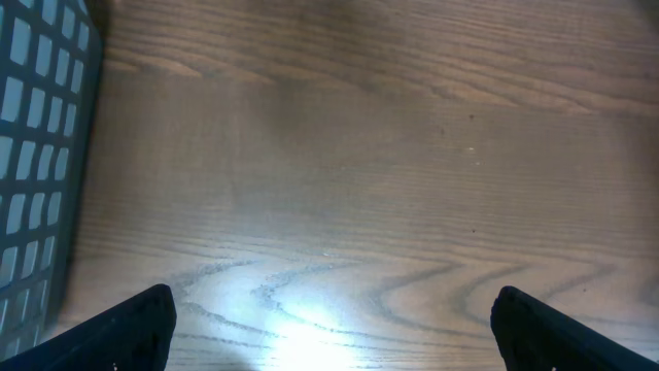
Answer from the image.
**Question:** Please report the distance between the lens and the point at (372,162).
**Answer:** I'd estimate 35.9 centimeters.

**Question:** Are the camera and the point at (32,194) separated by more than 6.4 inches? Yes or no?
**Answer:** Yes

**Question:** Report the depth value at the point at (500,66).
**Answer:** 38.0 centimeters from the camera.

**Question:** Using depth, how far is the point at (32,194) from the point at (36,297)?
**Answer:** approx 9.1 centimeters

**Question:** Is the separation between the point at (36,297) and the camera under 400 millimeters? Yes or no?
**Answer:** Yes

